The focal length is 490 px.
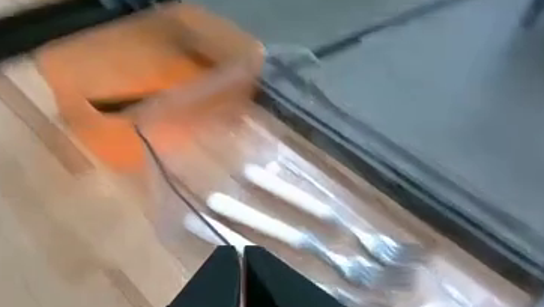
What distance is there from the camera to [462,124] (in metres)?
2.073

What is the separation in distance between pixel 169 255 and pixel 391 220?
190 mm

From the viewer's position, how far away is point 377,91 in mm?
2164

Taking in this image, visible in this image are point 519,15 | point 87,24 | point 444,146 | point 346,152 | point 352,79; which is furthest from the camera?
point 519,15

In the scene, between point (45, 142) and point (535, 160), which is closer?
point (45, 142)

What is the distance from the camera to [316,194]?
1.426 feet

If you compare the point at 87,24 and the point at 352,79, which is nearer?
the point at 87,24

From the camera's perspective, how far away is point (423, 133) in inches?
78.47

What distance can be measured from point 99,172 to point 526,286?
357mm

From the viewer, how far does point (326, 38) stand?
95.76 inches

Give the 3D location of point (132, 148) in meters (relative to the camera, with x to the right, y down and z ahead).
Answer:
(-0.123, -0.005, 0.422)

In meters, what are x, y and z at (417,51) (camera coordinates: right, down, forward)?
(0.670, -0.473, 2.459)

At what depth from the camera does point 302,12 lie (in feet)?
8.539

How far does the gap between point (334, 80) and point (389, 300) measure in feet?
6.111

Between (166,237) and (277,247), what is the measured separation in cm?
8.8

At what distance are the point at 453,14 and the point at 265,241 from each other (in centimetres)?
272.4

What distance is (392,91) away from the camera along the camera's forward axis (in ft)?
7.150

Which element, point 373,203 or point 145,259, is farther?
point 373,203

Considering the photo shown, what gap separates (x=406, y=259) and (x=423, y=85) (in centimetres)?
196.8

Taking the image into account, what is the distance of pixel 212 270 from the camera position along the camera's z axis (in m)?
0.089

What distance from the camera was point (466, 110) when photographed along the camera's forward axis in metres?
2.150

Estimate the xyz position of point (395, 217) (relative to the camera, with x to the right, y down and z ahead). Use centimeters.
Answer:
(10.4, 5.5, 43.2)

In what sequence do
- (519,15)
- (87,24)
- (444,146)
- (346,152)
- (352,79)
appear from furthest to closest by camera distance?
(519,15), (352,79), (444,146), (87,24), (346,152)
